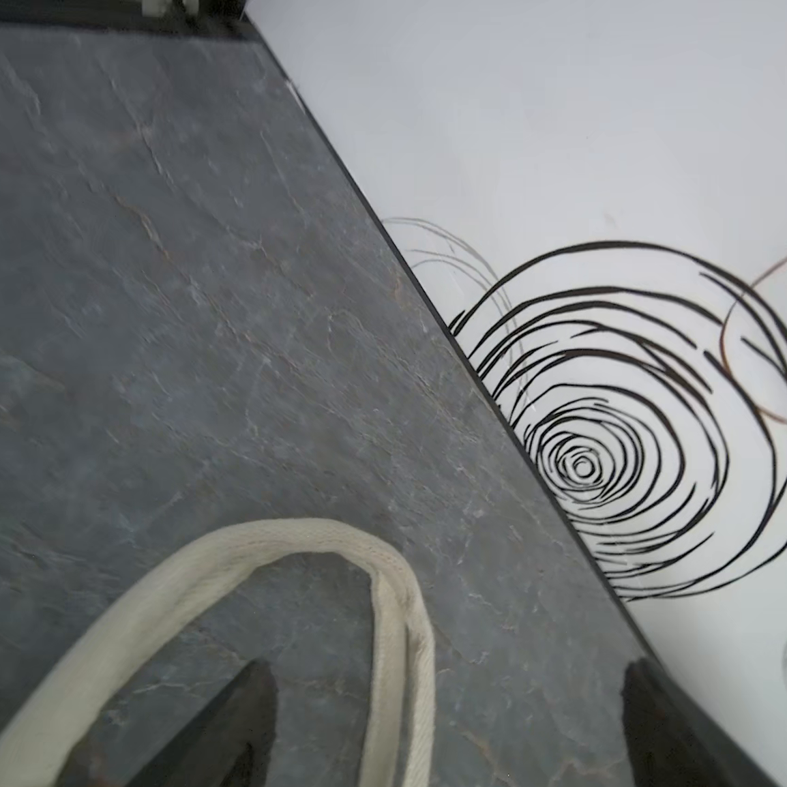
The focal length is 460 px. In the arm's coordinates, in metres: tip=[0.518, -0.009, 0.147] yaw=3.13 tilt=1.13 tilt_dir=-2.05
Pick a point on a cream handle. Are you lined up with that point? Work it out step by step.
Cream handle: pixel (299, 532)
Going straight down, the gripper lands at: (215, 668)
Gap right in the image ≈ 0.019 m
Gap up in the image ≈ 0.051 m
Image right, in the arm's axes = (cos(yaw), sin(yaw)) = (cos(3.13), sin(3.13)) = (-1.000, 0.012)
Image up, in the arm's axes = (-sin(yaw), cos(yaw)) = (-0.012, -1.000)
Move = gap right * image right + gap up * image up = 0.019 * (-1.000, 0.012) + 0.051 * (-0.012, -1.000) = (-0.020, -0.051) m
New position = tip + move = (0.518, -0.009) + (-0.020, -0.051) = (0.498, -0.060) m
Length of the move = sqrt((-0.020)^2 + (-0.051)^2) = 0.055 m
Lined up (within 0.02 m)? 0.055 >= 0.02, so no
